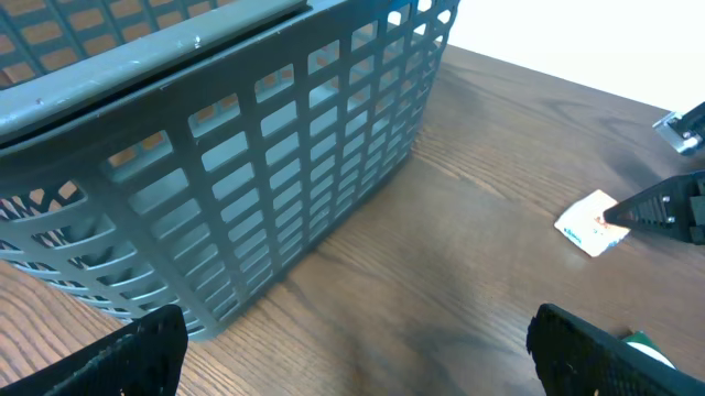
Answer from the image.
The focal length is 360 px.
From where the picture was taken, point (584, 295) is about 359 mm away.
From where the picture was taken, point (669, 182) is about 331 mm away.
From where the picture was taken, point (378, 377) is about 304 mm away.
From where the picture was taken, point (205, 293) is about 247 mm away.
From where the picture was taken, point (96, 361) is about 67 mm away.
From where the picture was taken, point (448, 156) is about 480 mm away.
